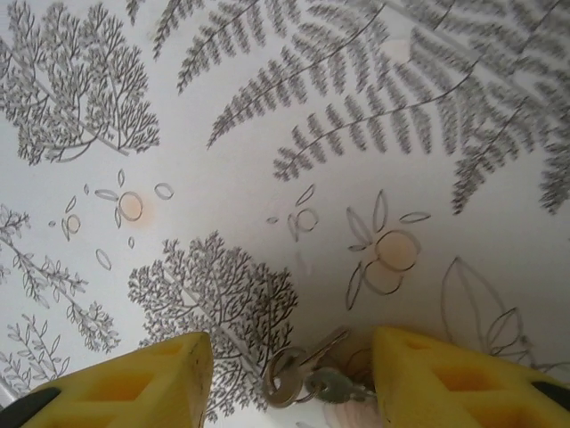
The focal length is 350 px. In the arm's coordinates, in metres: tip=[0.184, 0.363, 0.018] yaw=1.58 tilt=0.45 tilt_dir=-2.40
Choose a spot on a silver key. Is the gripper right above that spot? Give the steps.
Silver key: at (327, 383)
Going straight down, the gripper lands at: (298, 336)
Gap right in the image: about 0.009 m
Gap up in the image: about -0.012 m
Image right, in the arm's axes = (cos(yaw), sin(yaw)) = (cos(1.58), sin(1.58)) = (-0.009, 1.000)
Image up, in the arm's axes = (-sin(yaw), cos(yaw)) = (-1.000, -0.009)
Move = gap right * image right + gap up * image up = 0.009 * (-0.009, 1.000) + (-0.012) * (-1.000, -0.009) = (0.012, 0.009) m
Target = tip + move = (0.184, 0.363) + (0.012, 0.009) = (0.196, 0.372) m
Length of the move = sqrt(0.012^2 + 0.009^2) = 0.015 m
Lined up (within 0.02 m)? 0.015 < 0.02, so yes
